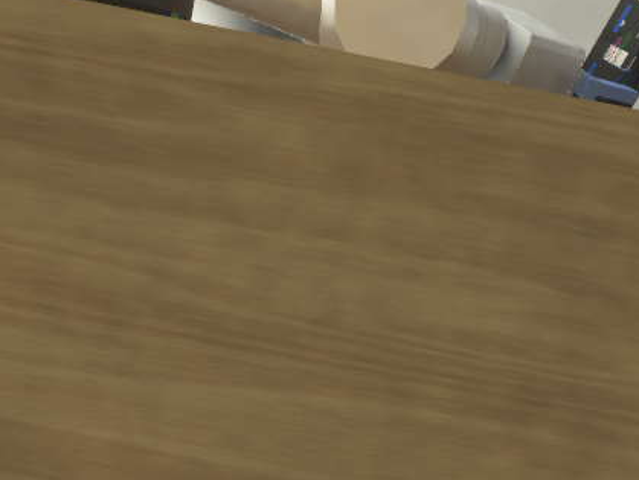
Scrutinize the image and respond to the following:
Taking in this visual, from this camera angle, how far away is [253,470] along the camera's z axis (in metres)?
0.35

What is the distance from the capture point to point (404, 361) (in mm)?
345

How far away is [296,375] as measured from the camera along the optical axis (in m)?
0.34

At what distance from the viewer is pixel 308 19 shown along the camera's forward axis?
63.8cm

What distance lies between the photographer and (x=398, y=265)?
1.108ft

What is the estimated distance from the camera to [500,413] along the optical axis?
35.2 cm

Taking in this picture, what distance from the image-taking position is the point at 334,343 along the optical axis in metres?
0.34

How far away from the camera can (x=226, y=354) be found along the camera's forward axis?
1.110 ft

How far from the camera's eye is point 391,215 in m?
0.33

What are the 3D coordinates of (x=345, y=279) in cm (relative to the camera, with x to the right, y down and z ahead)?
(1.0, 1.7, 33.7)
